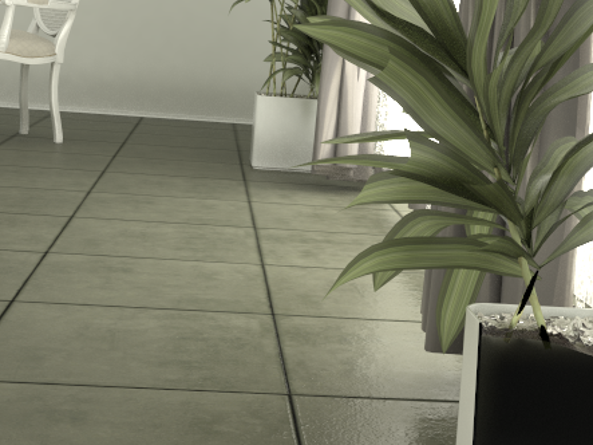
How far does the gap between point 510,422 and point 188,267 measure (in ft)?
6.19

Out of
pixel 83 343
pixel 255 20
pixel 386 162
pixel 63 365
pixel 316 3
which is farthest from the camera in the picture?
pixel 255 20

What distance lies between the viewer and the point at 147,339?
8.67 ft

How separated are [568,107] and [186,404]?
35.0 inches

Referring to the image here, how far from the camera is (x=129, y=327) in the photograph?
2.73 m

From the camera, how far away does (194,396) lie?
2.29 m

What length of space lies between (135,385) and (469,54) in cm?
111

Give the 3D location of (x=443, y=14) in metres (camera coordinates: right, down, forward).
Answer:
(0.20, -0.27, 1.55)

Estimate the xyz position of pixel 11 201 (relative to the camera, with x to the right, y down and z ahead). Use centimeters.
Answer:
(-101, -8, 428)

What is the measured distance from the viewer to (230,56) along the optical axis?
8143 mm

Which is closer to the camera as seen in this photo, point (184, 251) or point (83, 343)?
point (83, 343)

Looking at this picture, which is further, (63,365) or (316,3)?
(316,3)

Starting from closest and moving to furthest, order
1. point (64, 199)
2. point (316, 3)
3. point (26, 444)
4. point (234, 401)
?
1. point (26, 444)
2. point (234, 401)
3. point (64, 199)
4. point (316, 3)

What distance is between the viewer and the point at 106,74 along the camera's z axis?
8.10 metres

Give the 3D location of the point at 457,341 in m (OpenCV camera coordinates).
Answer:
(0.32, 0.24, 2.45)

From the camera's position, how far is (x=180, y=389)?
232 centimetres

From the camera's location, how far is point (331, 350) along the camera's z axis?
266cm

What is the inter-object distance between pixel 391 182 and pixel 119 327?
1357 mm

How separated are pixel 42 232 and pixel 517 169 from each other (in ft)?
8.11

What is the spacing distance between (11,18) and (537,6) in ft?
13.5

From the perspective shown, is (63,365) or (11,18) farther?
(11,18)

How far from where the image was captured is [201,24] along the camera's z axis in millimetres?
8088

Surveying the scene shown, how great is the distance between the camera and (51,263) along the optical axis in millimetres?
3328
